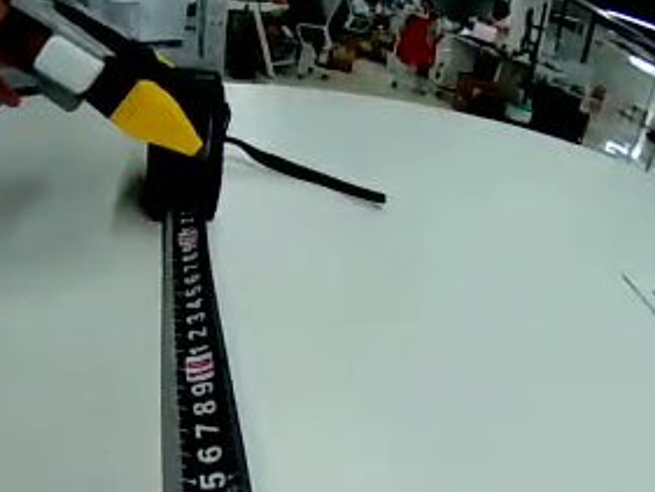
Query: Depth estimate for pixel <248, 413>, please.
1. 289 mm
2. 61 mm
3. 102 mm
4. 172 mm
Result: 4
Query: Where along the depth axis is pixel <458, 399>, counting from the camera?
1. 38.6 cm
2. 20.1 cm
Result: 2
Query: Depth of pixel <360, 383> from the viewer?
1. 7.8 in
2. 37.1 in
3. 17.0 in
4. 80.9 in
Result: 1
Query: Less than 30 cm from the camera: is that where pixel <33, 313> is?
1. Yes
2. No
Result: 1
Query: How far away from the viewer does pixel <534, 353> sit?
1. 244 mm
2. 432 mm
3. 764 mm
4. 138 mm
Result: 1
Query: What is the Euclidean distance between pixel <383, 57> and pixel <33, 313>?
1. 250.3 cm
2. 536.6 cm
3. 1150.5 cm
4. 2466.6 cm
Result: 2
